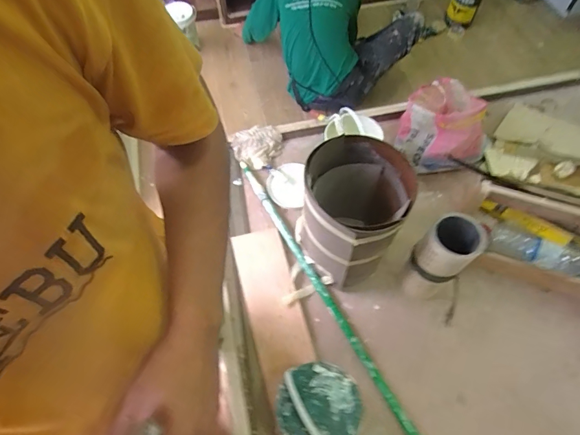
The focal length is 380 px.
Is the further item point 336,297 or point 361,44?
point 361,44

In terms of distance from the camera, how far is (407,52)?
1829mm

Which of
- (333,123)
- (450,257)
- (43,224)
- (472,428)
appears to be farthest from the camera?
(333,123)

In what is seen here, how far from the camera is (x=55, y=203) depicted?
0.747 feet

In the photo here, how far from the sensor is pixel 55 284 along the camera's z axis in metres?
0.260

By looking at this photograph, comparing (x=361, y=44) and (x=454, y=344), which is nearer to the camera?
(x=454, y=344)

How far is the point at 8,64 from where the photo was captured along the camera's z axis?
0.599 ft

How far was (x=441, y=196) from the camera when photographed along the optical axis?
126.1 centimetres

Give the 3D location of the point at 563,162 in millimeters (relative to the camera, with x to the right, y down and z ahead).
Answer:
(931, -188, 1280)

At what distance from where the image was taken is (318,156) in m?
0.935

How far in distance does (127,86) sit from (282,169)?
1039 millimetres

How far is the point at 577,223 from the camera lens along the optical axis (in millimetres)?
1036

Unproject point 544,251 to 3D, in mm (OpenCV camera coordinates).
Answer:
(684, 91, 1009)

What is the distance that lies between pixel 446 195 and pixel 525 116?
53.1cm

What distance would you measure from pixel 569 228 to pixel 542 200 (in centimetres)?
14.0

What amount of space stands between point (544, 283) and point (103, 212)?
124.3cm

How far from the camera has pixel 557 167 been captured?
129.2cm

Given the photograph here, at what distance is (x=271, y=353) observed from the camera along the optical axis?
100.9cm

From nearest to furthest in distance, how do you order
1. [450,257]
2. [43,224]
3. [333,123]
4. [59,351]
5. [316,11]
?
[43,224], [59,351], [450,257], [333,123], [316,11]

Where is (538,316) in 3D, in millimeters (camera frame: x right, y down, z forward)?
(692, 275, 1047)

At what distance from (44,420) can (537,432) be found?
43.08 inches

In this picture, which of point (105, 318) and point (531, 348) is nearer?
point (105, 318)

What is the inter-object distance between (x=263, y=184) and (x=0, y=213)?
107.7 centimetres
